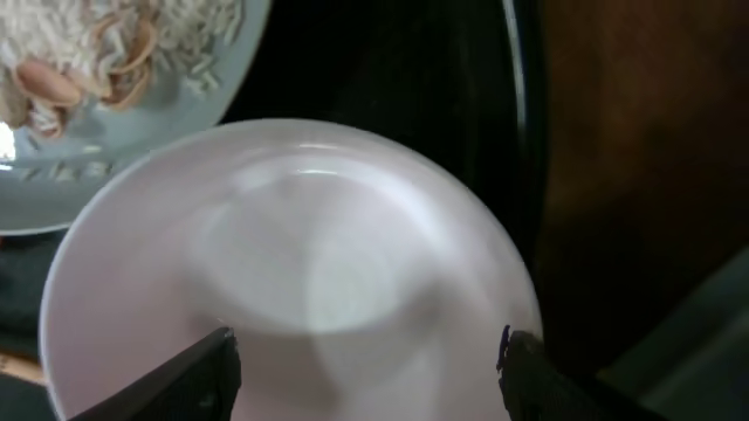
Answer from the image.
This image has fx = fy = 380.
The range from the camera to the pinkish-white bowl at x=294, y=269 is 13 centimeters.
The arm's lateral step to align the jaws with the pinkish-white bowl is 3 centimeters left.
